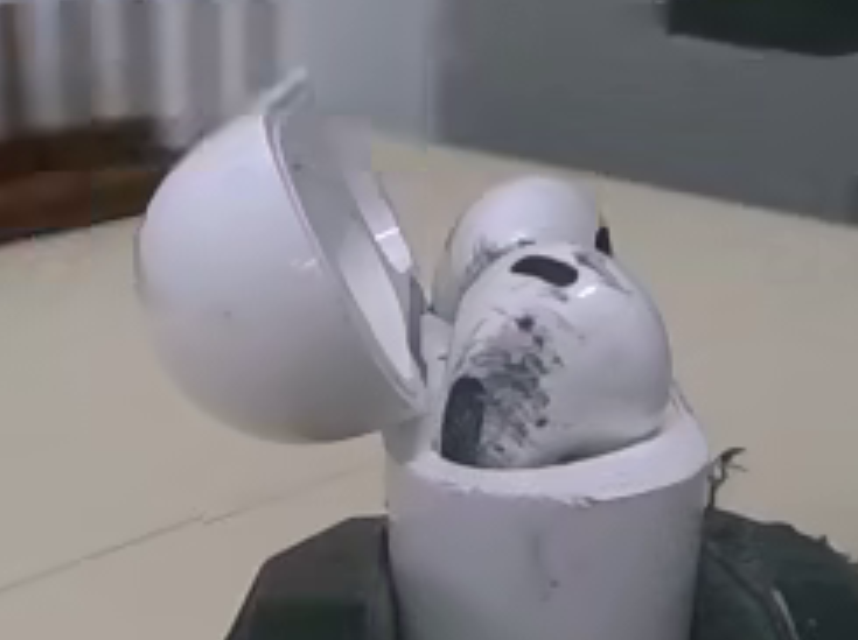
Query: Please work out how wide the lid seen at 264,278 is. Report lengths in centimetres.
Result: 1.7 centimetres
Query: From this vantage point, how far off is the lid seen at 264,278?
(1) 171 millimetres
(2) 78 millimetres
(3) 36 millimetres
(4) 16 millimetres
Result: (2)
